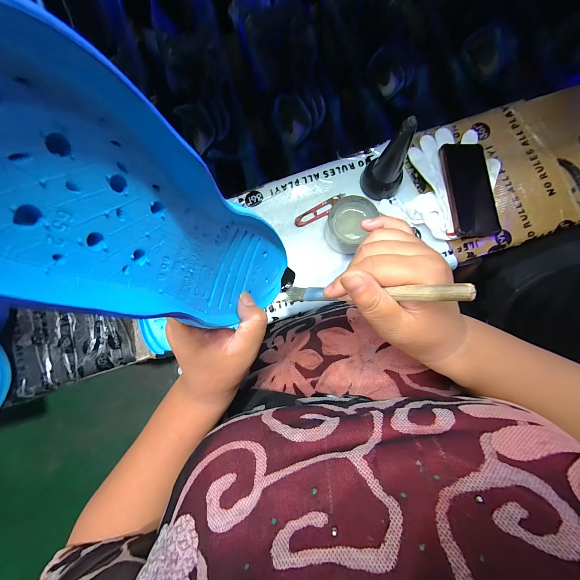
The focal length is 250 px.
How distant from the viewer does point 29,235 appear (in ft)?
0.242

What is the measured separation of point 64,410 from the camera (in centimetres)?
117.3

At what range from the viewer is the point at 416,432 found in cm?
16.6

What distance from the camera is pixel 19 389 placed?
0.452m

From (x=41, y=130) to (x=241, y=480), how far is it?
0.187 metres

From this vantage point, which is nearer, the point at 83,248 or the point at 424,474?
the point at 83,248

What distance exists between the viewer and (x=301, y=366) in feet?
0.880

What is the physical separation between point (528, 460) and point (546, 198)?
0.519m

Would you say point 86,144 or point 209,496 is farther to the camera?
point 209,496

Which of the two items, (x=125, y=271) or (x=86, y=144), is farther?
(x=125, y=271)

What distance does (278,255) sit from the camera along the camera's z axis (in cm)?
24.6

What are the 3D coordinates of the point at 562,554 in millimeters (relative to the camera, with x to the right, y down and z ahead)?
(123, 119, 113)

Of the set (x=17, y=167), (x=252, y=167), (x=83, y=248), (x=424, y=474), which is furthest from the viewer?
(x=252, y=167)

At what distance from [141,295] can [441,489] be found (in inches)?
7.11

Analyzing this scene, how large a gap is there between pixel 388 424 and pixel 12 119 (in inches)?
8.66

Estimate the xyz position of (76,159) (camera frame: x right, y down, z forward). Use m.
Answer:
(-0.067, -0.041, 0.079)

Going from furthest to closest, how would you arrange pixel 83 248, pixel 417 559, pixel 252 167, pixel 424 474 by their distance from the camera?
pixel 252 167, pixel 424 474, pixel 417 559, pixel 83 248

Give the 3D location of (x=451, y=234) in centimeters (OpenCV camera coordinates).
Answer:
(27.5, -9.4, 42.8)

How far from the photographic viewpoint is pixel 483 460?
143 millimetres

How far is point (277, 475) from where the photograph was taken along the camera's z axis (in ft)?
0.499

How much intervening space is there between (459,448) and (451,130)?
21.43 inches

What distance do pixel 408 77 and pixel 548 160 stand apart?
0.304 m

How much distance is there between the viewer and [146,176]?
0.102 m
